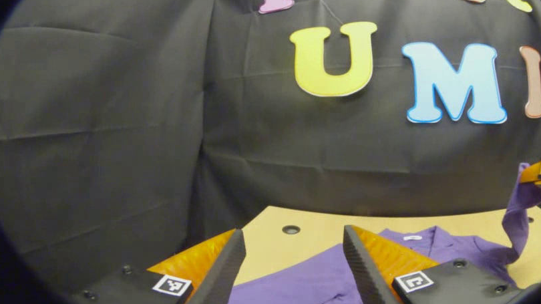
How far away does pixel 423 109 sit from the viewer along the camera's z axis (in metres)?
0.563

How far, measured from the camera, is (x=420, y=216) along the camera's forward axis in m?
0.608

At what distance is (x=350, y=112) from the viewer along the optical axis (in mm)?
699

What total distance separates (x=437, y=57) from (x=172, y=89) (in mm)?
1135

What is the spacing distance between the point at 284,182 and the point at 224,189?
0.340 metres

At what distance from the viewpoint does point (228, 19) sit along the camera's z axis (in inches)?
37.98

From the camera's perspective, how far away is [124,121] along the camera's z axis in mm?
711

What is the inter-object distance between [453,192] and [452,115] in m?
0.312

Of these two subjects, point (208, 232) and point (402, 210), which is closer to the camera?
point (402, 210)

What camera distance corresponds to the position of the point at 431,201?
58.4cm

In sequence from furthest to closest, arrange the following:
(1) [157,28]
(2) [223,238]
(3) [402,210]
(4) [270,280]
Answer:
(1) [157,28], (3) [402,210], (4) [270,280], (2) [223,238]

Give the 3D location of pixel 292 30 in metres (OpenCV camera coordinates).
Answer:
(0.084, -0.602, 0.792)

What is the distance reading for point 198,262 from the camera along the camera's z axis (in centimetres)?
10.4

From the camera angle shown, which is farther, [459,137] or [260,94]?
[260,94]

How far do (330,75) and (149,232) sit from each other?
1.075 m

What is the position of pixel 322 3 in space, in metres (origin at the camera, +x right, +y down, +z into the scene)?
(0.214, -0.746, 0.713)

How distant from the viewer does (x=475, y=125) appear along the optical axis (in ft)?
1.530

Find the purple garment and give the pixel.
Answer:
(332,296)
